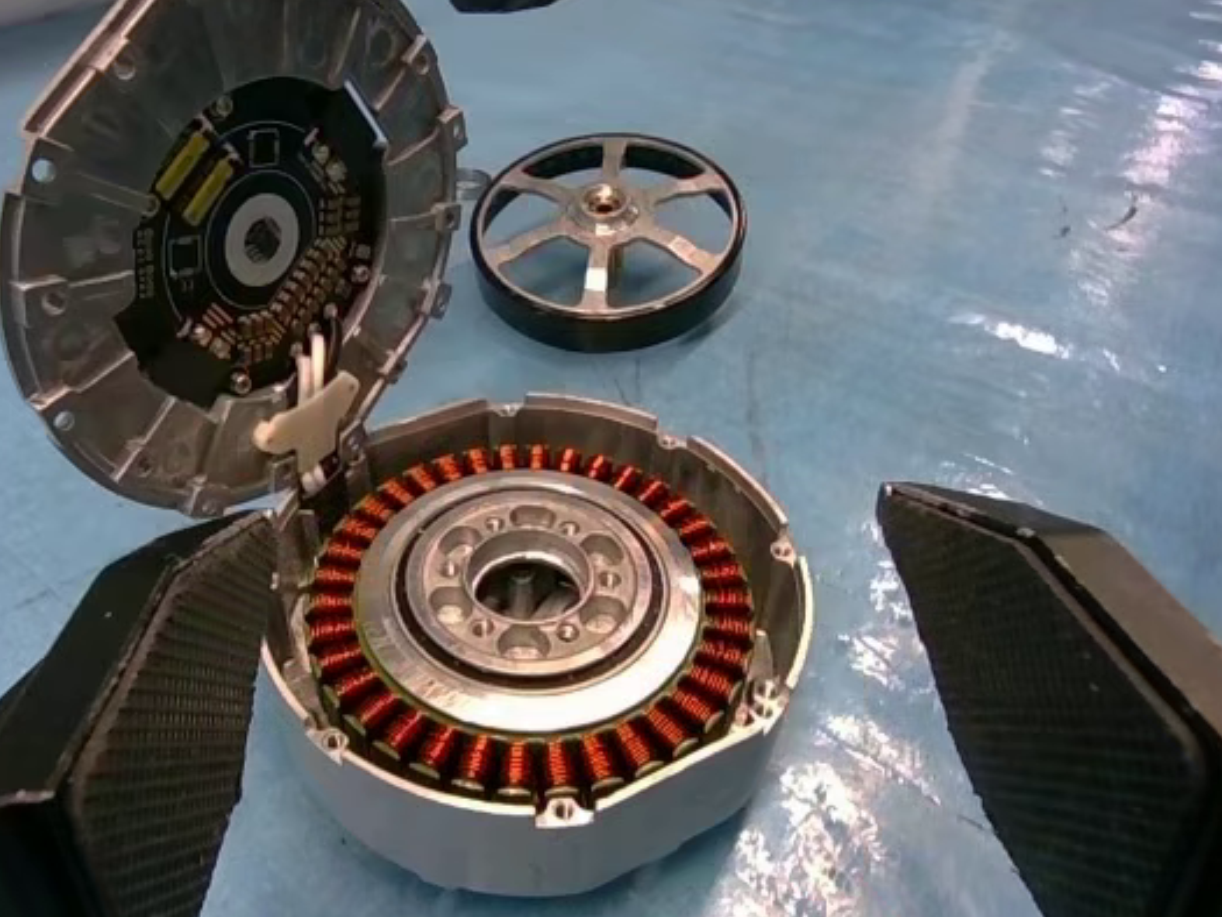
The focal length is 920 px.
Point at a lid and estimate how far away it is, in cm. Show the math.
Position in the image: (236, 194)
Opposite edges: (55, 442), (402, 4)
Span in the image = √((402 − 55)² + (442 − 4)²) = 559 px
Actual span ≈ 8.0 cm
Depth = focal length × actual span ÷ span in the image = 920 × 8.0 ÷ 559 = 13.2 cm
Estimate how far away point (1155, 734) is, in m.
0.062
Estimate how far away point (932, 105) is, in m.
0.408
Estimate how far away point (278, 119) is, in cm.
13.4
